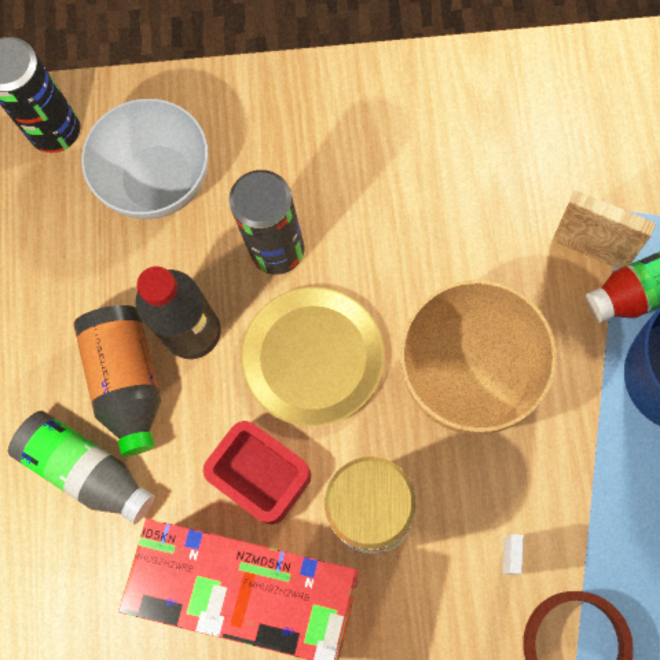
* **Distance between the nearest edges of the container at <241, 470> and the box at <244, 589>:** 2.1 centimetres
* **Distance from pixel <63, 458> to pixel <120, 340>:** 11.3 centimetres
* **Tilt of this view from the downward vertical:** 15 degrees
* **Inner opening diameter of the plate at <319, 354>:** 13.2 centimetres
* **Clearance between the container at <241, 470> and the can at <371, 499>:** 2.7 centimetres
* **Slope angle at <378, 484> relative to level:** 0 degrees
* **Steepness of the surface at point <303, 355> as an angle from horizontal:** 0 degrees
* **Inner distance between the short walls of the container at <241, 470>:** 6.5 centimetres
